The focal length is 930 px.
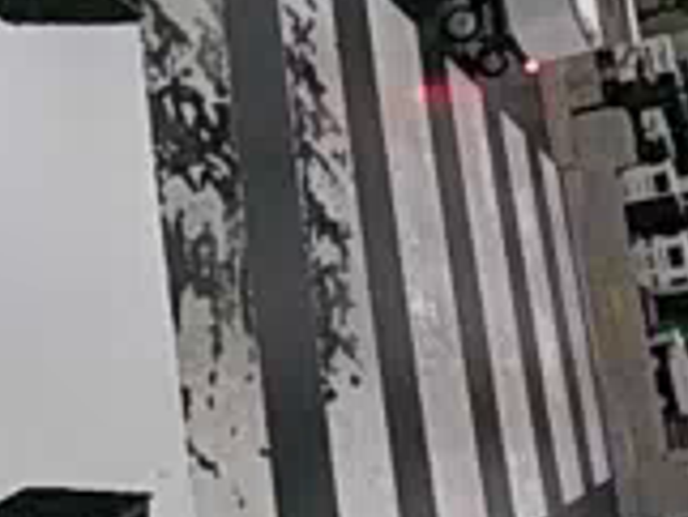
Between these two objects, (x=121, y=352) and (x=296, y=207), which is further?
(x=296, y=207)

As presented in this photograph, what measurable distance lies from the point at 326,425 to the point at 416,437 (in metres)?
0.650

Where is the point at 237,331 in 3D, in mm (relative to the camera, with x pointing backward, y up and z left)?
(-2296, -174, 247)

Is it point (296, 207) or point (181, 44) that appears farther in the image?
point (296, 207)

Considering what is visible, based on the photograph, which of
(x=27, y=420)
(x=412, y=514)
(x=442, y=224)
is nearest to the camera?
(x=27, y=420)

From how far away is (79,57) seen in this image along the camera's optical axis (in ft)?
2.343

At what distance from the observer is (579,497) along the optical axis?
16.933 ft

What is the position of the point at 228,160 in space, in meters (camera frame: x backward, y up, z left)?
(-2.411, 0.249, 0.281)

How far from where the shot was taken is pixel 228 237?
2339 mm

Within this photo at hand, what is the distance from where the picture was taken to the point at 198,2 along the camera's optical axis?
7.996 ft

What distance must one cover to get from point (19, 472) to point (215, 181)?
1783 mm

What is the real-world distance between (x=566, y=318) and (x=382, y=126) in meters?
2.796

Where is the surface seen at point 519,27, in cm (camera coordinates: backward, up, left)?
(-438.6, 111.3, -84.6)

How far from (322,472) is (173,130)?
0.979 m

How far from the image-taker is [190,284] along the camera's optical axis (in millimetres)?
2148

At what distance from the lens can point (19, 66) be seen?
657 mm

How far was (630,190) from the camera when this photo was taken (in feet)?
29.336

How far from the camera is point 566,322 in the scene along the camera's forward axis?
5.773 m

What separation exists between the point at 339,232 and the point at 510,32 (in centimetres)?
201.9

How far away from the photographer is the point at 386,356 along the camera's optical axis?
3.079 metres

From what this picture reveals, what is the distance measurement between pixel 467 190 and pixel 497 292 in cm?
52.5

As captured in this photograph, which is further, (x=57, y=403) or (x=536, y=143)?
(x=536, y=143)

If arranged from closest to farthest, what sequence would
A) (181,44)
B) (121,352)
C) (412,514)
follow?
(121,352) → (181,44) → (412,514)
